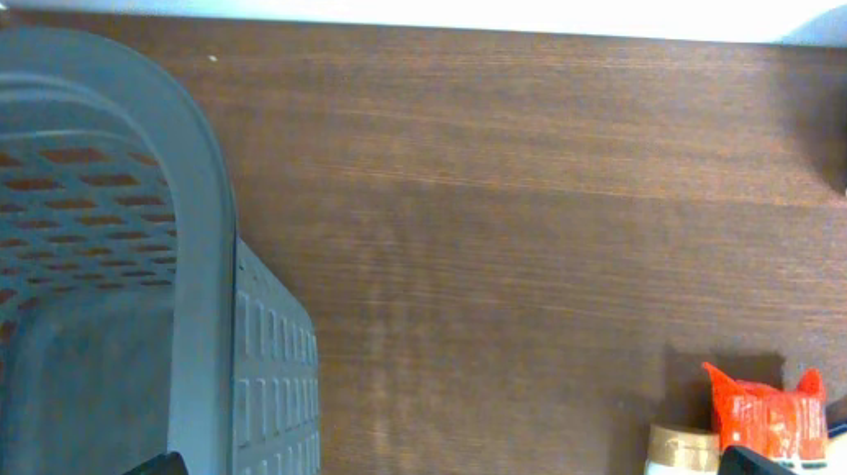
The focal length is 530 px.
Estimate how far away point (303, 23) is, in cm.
48.5
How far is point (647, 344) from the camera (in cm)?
43.0
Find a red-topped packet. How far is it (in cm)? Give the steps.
Position in the image: (770, 420)
Edge pixels: (714, 413), (825, 419)
Apparent span = √((825 − 714)² + (419 − 413)²) = 111 px
Actual span ≈ 7.6 cm
Depth = focal length × actual span / apparent span = 530 × 7.6 / 111 = 36.3 cm
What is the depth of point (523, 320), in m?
0.435
